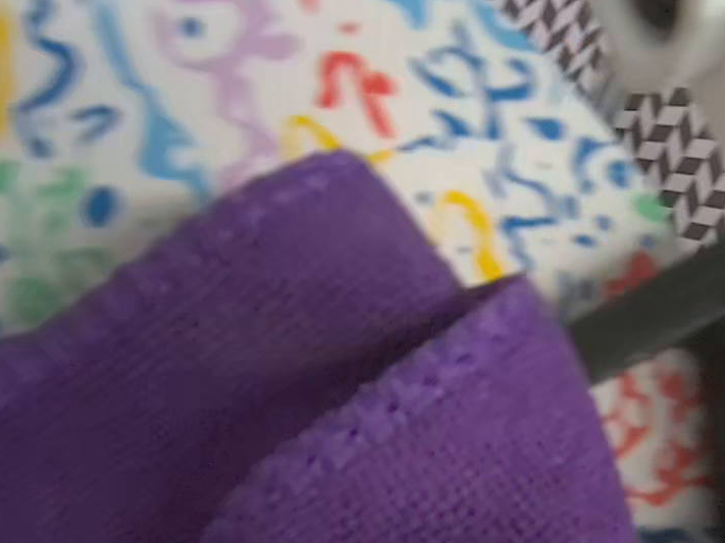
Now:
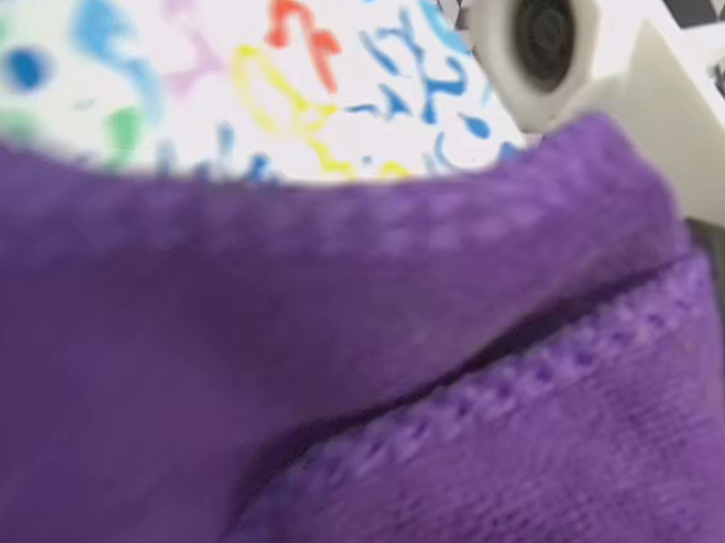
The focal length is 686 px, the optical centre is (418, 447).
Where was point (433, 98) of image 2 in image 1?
moved
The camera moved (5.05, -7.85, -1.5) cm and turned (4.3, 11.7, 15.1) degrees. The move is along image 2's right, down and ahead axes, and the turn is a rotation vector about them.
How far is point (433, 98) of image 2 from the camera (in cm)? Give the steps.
In image 1: it moved, so can't triangulate
Estimated depth ≈ 7.4 cm
